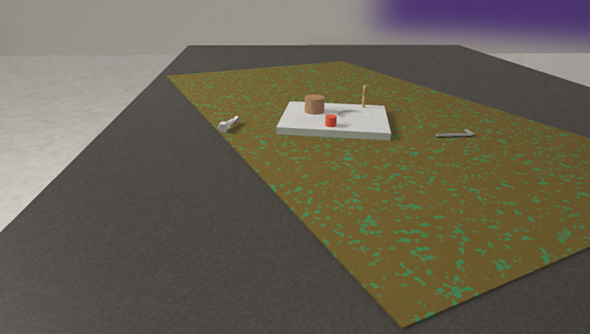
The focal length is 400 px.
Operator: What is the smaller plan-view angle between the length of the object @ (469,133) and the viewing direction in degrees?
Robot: 84°
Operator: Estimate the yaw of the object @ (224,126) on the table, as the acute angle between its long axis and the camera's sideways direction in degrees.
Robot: 72°
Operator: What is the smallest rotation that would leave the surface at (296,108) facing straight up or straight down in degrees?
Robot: 0°
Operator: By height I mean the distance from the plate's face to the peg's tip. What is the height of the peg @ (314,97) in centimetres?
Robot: 2.0 centimeters
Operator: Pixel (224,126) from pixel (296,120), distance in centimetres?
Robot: 9.0 centimeters
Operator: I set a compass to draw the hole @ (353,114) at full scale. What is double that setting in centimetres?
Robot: 4.4 centimeters
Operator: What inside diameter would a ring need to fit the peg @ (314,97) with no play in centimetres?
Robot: 2.7 centimeters
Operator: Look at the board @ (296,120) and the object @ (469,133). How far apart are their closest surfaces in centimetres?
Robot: 5.5 centimeters
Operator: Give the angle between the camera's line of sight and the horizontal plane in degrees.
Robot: 25°
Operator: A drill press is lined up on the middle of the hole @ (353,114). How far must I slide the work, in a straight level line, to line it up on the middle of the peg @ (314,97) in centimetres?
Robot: 5.3 centimeters
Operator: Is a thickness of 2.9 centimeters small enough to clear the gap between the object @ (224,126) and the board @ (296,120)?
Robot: yep
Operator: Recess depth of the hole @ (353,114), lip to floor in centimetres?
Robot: 0.4 centimeters
